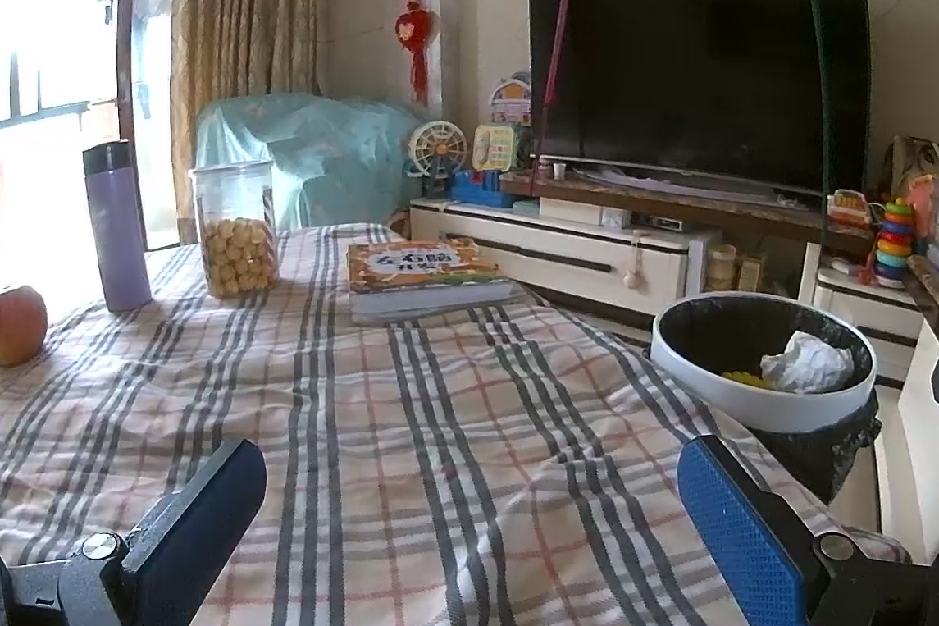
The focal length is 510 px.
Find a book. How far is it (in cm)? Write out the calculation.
Pixel: (398, 280)
Edge pixels: (349, 284), (499, 272)
Size in pixels = sqrt((499 - 349)^2 + (284 - 272)^2) = 150 px
Actual size ≈ 15.6 cm
Depth = focal length * actual size / size in pixels = 510 * 15.6 / 150 = 53.0 cm
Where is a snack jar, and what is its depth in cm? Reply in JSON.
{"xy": [234, 194], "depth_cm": 51.9}
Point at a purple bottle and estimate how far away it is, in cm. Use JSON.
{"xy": [111, 176], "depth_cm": 45.9}
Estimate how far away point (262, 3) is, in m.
2.286
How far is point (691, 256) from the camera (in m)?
1.427
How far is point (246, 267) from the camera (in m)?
0.540
